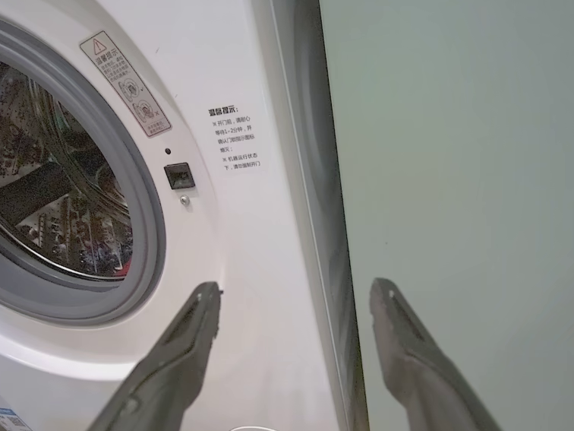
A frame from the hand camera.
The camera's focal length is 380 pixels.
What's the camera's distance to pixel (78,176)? 70.1 centimeters
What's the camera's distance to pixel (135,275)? 38.7 centimeters
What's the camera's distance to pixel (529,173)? 26.4 centimeters
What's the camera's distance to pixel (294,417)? 44.1 centimeters
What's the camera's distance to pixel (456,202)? 28.3 centimeters
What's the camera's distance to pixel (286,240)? 31.5 centimeters
